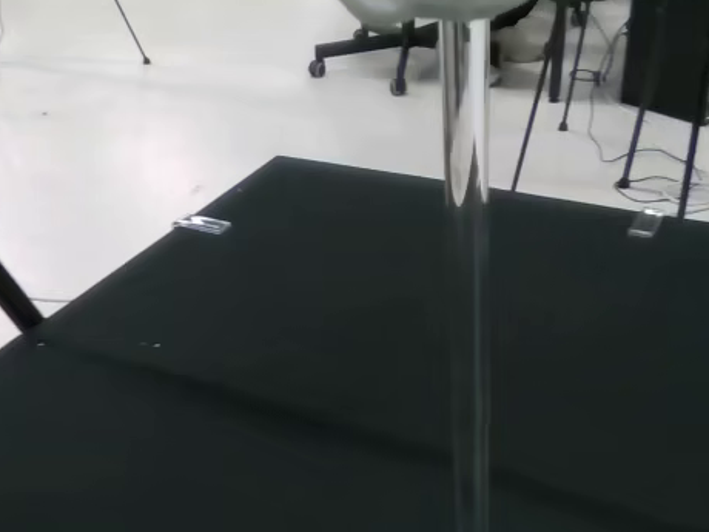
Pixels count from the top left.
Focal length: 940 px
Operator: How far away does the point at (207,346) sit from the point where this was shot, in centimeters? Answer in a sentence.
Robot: The range from the camera to the point at (207,346) is 62 cm.
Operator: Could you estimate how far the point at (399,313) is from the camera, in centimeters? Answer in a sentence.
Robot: Seen from the camera, the point at (399,313) lies at a depth of 64 cm.
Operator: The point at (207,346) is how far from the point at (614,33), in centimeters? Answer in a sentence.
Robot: The Euclidean distance from the point at (614,33) to the point at (207,346) measures 328 cm.
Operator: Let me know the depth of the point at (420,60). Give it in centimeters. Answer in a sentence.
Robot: The distance from the camera to the point at (420,60) is 341 cm.
